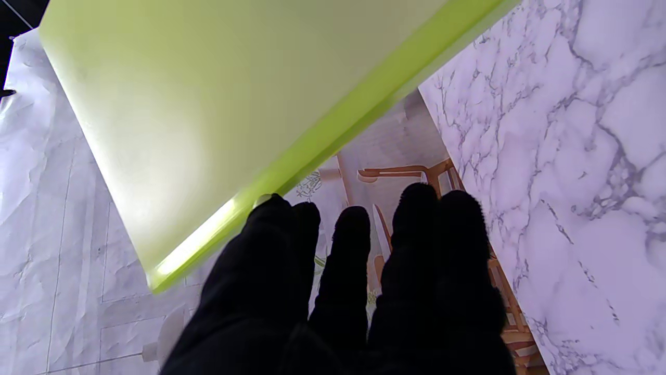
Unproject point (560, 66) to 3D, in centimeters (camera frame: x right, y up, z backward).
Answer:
(19.3, 10.9, -23.2)

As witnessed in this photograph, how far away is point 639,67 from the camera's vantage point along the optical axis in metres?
0.174

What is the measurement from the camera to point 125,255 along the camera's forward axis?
584 mm

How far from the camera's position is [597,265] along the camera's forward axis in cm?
23.8

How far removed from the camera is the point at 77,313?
54.8 cm

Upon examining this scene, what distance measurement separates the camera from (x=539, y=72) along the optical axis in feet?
0.836

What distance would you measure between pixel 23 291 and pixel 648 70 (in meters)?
0.949

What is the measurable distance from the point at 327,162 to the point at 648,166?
0.539 metres

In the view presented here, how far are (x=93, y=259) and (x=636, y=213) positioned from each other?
2.658 ft

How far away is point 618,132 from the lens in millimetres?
197

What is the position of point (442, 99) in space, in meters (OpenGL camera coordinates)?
(0.189, 0.163, -0.464)

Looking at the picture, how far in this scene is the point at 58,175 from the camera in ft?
2.175

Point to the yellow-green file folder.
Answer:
(208,103)

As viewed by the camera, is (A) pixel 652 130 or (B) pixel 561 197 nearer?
(A) pixel 652 130

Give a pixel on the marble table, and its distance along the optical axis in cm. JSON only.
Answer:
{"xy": [573, 157], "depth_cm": 23.9}

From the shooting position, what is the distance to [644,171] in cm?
18.5

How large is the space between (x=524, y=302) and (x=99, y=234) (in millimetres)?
777

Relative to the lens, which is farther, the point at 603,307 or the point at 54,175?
the point at 54,175

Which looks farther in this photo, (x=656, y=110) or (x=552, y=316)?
(x=552, y=316)
